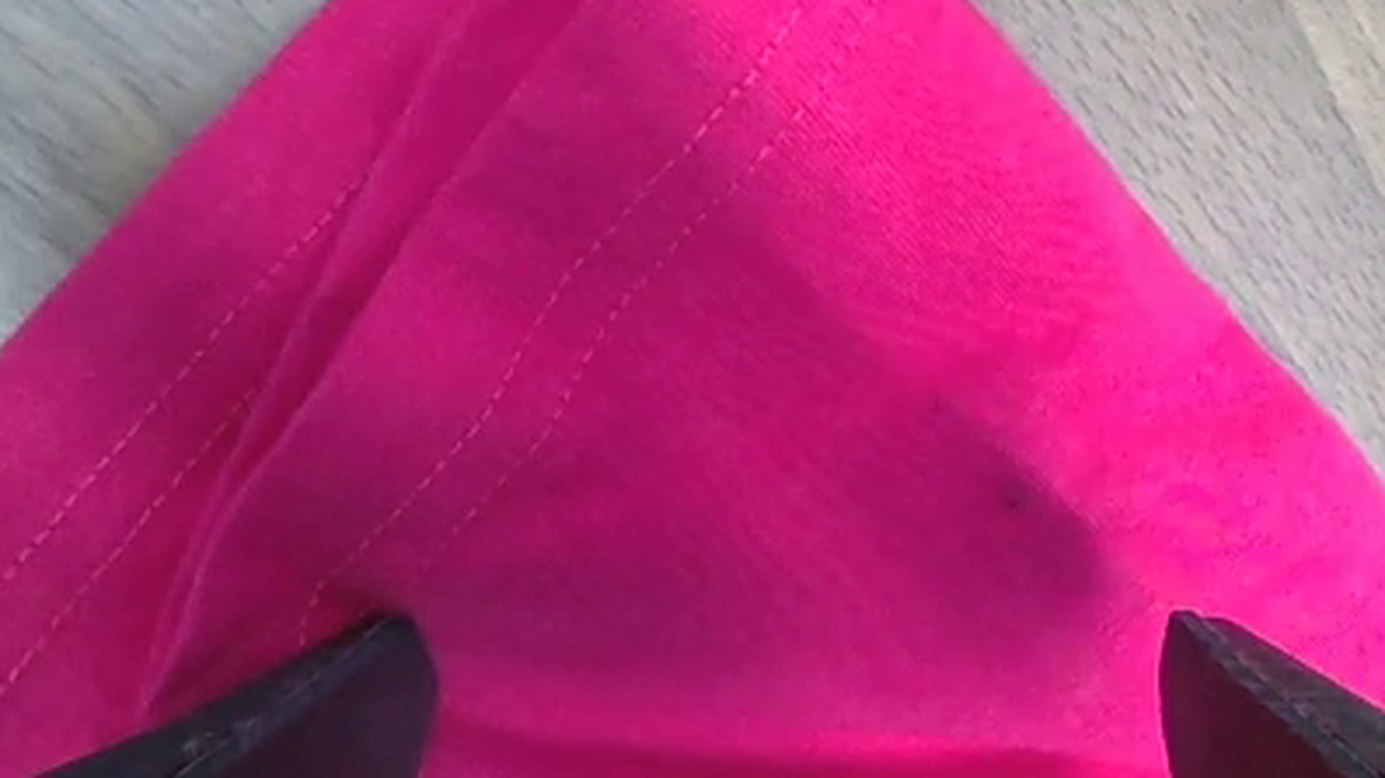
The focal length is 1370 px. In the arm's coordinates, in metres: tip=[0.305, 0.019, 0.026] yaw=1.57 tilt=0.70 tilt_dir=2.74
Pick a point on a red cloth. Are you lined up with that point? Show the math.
Red cloth: pixel (643, 305)
Where the gripper would land if lowered vertically: (764, 615)
Offset right in the picture: about -0.012 m
Offset up in the picture: about 0.037 m
Picture right, in the arm's axes = (cos(yaw), sin(yaw)) = (cos(1.57), sin(1.57)) = (0.001, 1.000)
Picture up, in the arm's axes = (-sin(yaw), cos(yaw)) = (-1.000, 0.001)
Move = offset right * picture right + offset up * picture up = -0.012 * (0.001, 1.000) + 0.037 * (-1.000, 0.001) = (-0.037, -0.012) m
Target = tip + move = (0.305, 0.019) + (-0.037, -0.012) = (0.268, 0.007) m
Length of the move = sqrt((-0.037)^2 + (-0.012)^2) = 0.039 m
Lined up (within 0.02 m)? 0.039 >= 0.02, so no
